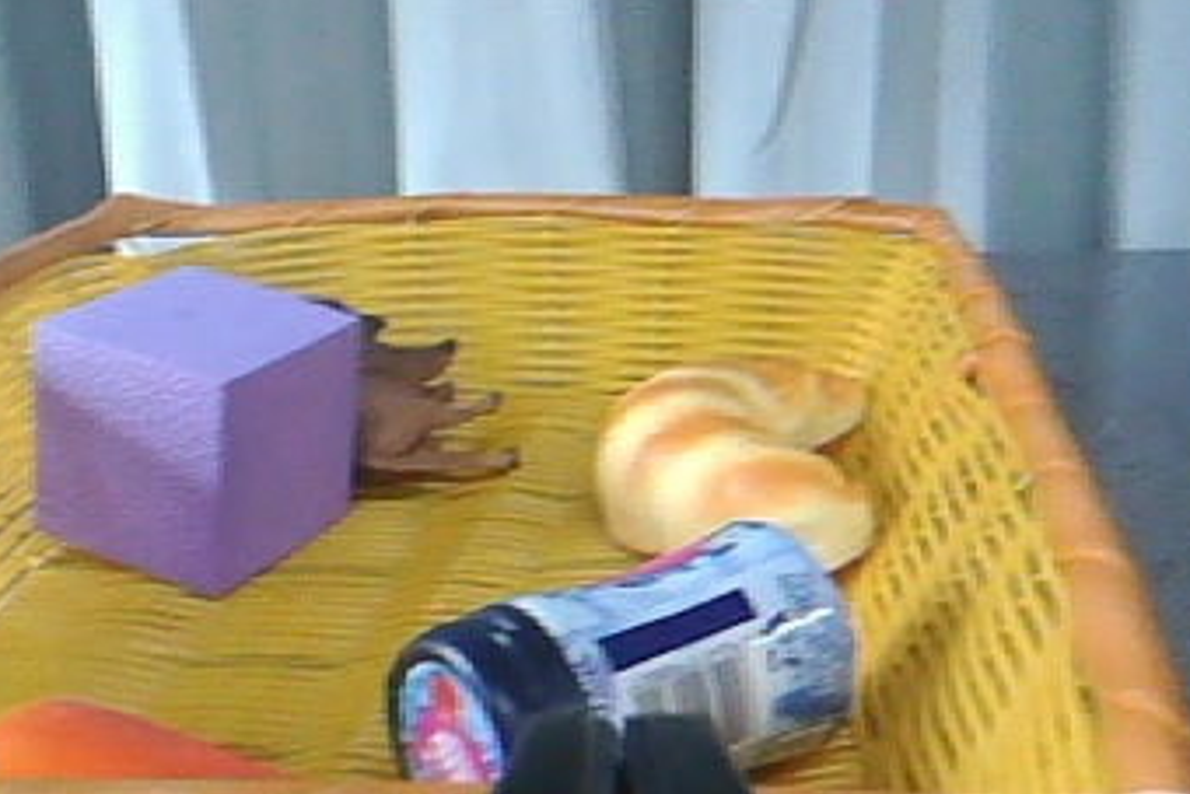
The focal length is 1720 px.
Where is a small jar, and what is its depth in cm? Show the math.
Pixel: (733, 634)
Opposite edges: (401, 761), (845, 611)
Apparent span = √((845 − 401)² + (761 − 611)²) = 469 px
Physical span ≈ 9.0 cm
Distance from the camera = focal length × physical span ÷ apparent span = 1720 × 9.0 ÷ 469 = 33.0 cm
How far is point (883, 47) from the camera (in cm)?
70.8
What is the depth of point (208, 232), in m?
0.57
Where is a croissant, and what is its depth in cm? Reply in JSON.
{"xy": [715, 442], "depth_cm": 43.2}
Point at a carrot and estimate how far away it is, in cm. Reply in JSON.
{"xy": [47, 739], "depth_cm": 28.8}
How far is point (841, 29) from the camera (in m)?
0.71
